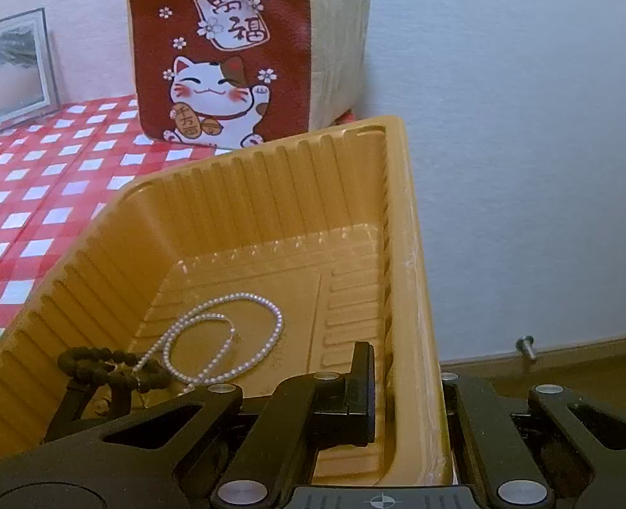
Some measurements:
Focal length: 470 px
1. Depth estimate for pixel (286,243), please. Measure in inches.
12.7 inches or so.
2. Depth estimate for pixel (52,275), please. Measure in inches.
9.6 inches or so.
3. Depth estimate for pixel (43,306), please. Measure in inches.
8.9 inches or so.
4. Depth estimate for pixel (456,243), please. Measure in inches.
35.4 inches or so.
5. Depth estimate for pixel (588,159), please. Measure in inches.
31.3 inches or so.
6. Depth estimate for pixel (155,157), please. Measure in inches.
19.4 inches or so.
